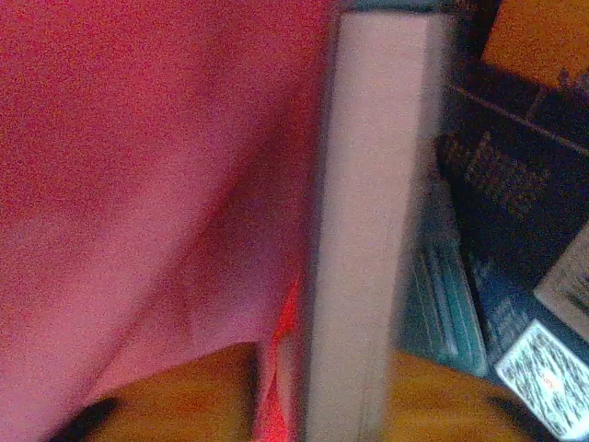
The camera sees the spot at pixel [391, 390] at a depth of 6.5 centimeters.
The spot at pixel [453, 397] and the spot at pixel [211, 418] are 4.4 centimeters apart.
The spot at pixel [391, 390] and the spot at pixel [202, 423] are 3.3 centimeters apart.
The z-distance from the camera to the spot at pixel [428, 414] is 5.8 centimeters.
